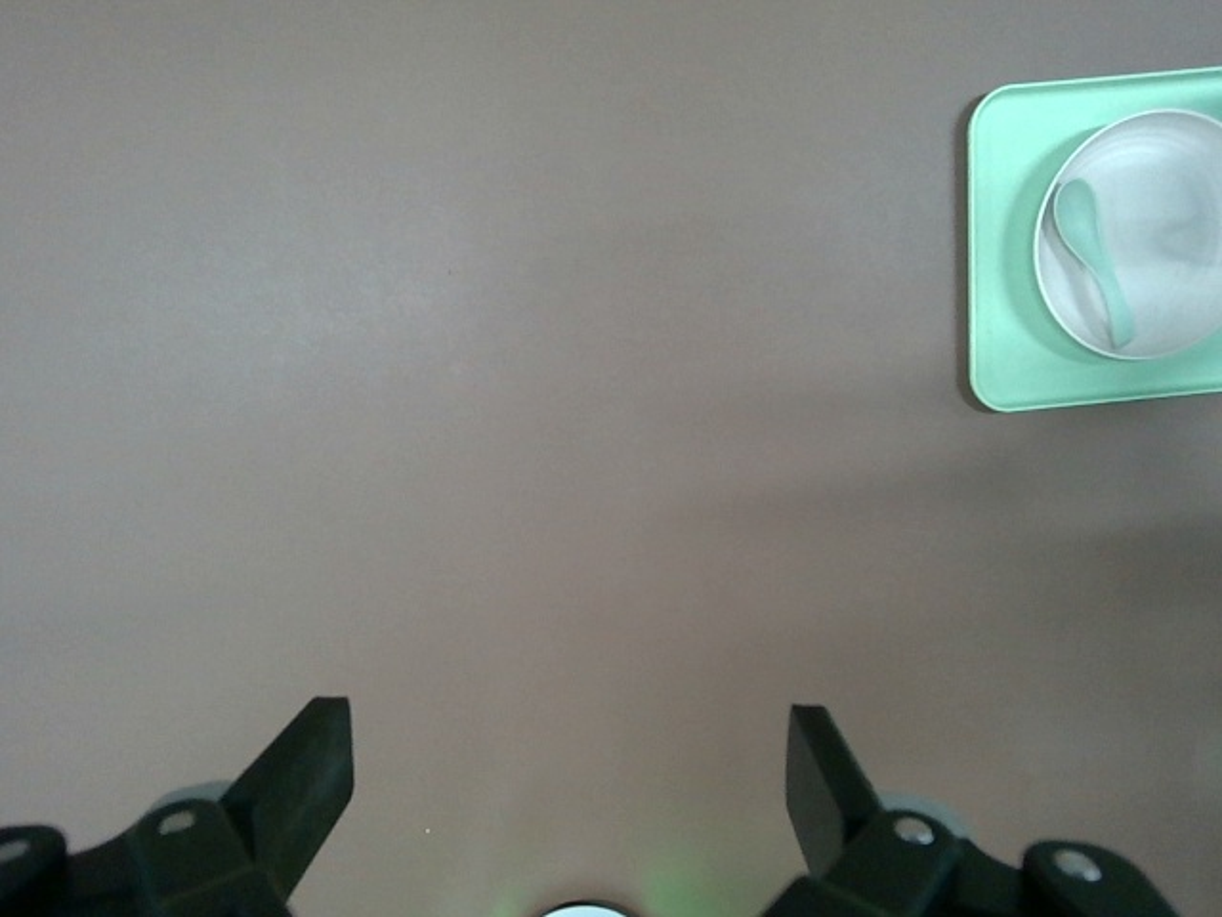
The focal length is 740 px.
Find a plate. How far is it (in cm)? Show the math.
Location: (1152, 167)
Opposite edges: (1127, 119), (1127, 358)
Span in the image = 358 - 119 = 239 px
Actual span ~ 19.4 cm
Depth = focal length * actual span / span in the image = 740 * 19.4 / 239 = 60.1 cm
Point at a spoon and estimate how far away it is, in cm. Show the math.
Location: (1075, 211)
Opposite edges: (1066, 181), (1118, 349)
Span in the image = sqrt((1118 - 1066)**2 + (349 - 181)**2) = 176 px
Actual span ~ 15.0 cm
Depth = focal length * actual span / span in the image = 740 * 15.0 / 176 = 63.1 cm
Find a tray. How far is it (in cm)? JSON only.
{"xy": [1024, 363], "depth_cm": 63.9}
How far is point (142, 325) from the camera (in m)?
0.607
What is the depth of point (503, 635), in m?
0.665
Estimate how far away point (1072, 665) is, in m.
0.692
